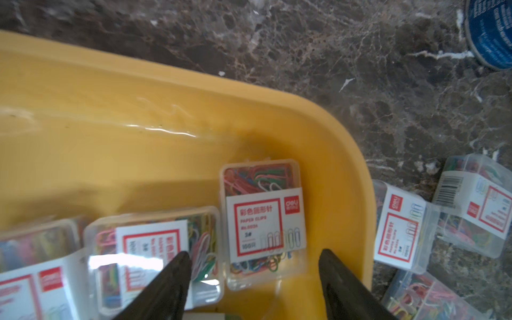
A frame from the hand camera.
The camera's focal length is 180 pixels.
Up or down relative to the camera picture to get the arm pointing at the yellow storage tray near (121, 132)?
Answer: up
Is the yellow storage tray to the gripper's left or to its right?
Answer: left
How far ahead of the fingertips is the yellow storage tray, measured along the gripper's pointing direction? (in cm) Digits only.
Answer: 4.9
